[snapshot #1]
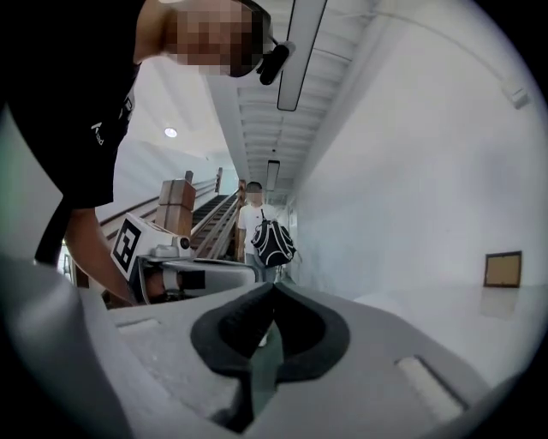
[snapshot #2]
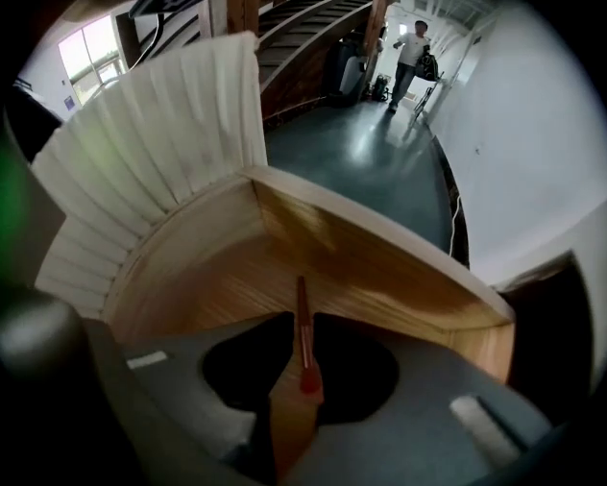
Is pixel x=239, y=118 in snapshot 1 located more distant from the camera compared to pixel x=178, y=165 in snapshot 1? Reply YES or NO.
NO
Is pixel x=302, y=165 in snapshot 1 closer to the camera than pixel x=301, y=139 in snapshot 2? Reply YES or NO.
NO
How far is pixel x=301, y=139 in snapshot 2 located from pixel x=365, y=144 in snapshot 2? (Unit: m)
approx. 0.46 m
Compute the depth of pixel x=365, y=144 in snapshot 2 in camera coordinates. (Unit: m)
approx. 0.87 m
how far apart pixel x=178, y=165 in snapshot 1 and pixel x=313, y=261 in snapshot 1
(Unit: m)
approx. 3.68 m
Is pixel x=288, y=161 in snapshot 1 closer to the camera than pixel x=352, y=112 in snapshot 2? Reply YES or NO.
NO
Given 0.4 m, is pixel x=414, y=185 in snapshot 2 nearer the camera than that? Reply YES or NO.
NO
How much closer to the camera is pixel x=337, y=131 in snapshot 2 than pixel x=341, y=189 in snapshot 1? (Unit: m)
0.38 m
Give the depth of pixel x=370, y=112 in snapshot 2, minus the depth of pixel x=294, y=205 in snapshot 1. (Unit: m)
-2.21 m
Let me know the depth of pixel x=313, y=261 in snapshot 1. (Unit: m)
approx. 1.97 m
